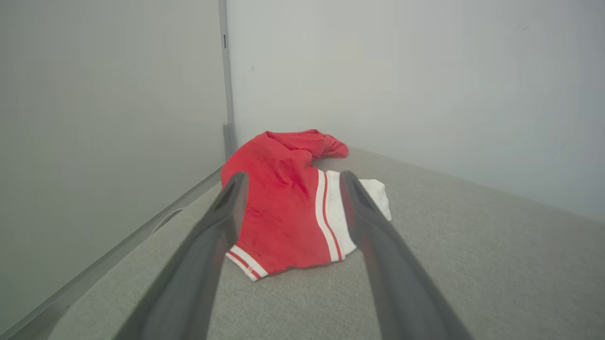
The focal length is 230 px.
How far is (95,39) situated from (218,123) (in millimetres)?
400

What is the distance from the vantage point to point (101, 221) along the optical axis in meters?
0.55

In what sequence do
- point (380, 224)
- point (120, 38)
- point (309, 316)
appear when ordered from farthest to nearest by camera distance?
point (120, 38) > point (309, 316) > point (380, 224)

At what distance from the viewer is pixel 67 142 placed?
0.44 metres

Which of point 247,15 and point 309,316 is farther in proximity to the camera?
point 247,15

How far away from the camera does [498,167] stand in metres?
0.53

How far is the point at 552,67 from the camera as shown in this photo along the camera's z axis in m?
0.41

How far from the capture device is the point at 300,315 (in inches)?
7.93

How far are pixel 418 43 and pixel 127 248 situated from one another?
0.91m

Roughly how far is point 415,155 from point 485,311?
18.19 inches

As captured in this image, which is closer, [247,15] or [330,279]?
[330,279]

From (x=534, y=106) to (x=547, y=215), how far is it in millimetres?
260

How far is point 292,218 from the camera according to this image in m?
0.26

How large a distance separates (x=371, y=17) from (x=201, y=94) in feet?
1.69

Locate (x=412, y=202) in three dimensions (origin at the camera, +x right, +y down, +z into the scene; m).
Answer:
(0.164, 0.058, 0.333)

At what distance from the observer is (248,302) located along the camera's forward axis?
8.26 inches

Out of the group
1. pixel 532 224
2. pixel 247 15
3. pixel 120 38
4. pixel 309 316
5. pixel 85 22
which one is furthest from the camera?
pixel 247 15

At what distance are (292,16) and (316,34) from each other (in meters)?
0.08

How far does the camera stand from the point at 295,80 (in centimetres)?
68.3

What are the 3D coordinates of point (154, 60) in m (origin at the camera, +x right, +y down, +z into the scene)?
(-0.352, -0.249, 0.544)

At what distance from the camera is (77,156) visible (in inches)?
18.33

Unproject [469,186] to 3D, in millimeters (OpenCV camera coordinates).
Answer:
(291, 40, 389)

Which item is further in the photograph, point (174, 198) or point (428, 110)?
point (174, 198)
